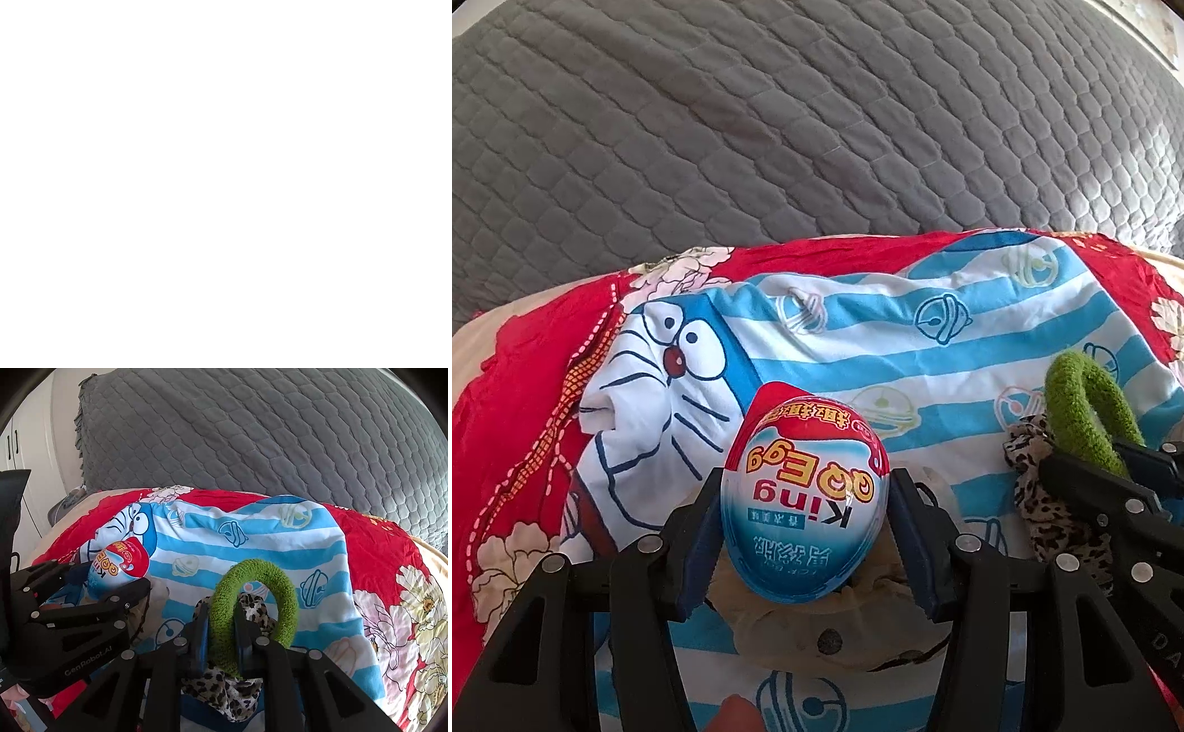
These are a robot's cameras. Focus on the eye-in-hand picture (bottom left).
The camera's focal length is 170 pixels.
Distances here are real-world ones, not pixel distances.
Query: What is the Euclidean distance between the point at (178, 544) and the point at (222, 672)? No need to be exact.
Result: 18 centimeters
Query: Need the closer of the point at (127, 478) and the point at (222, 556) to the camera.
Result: the point at (222, 556)
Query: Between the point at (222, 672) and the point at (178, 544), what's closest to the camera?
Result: the point at (222, 672)
